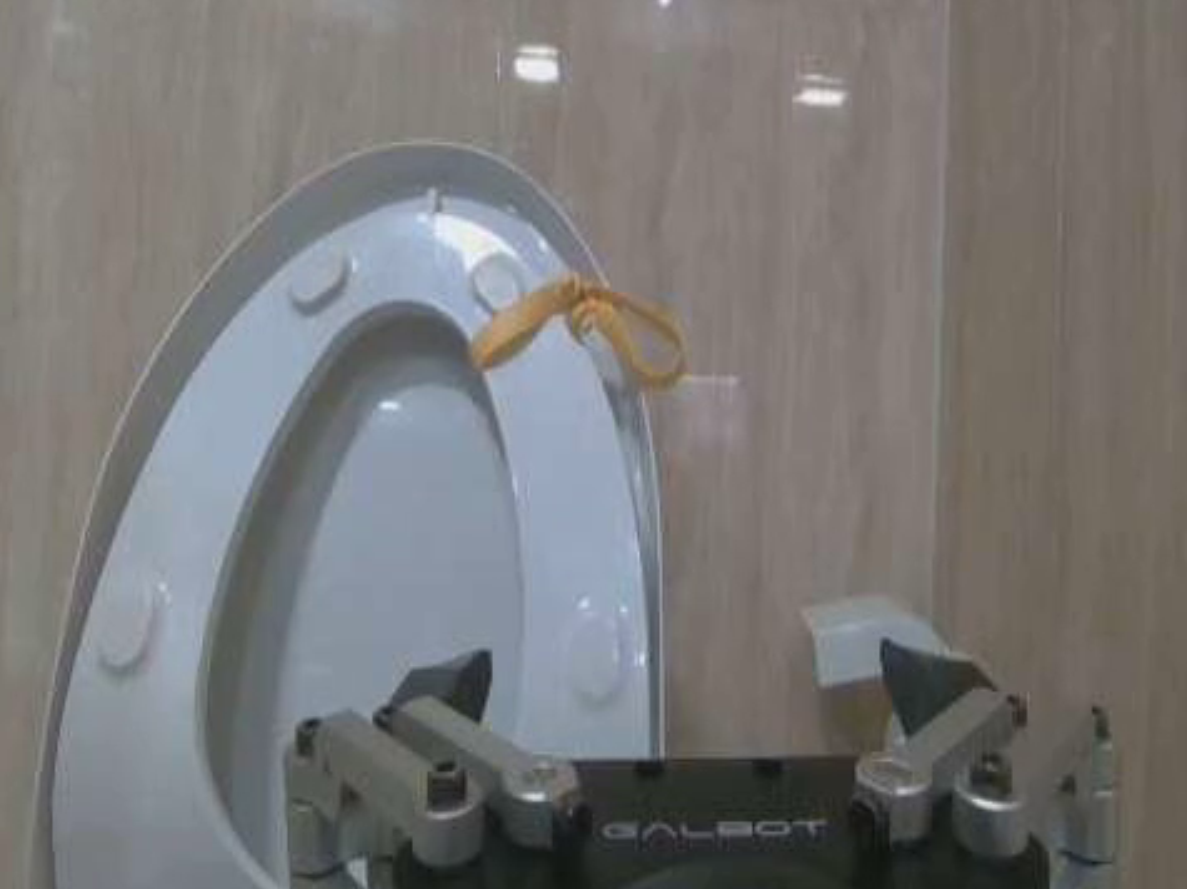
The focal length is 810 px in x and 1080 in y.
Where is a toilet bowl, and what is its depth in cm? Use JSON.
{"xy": [333, 510], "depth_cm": 57.9}
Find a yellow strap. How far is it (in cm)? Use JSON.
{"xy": [588, 305], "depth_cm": 55.0}
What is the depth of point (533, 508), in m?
0.523
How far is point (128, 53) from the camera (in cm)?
73.7
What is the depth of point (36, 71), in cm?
73.8
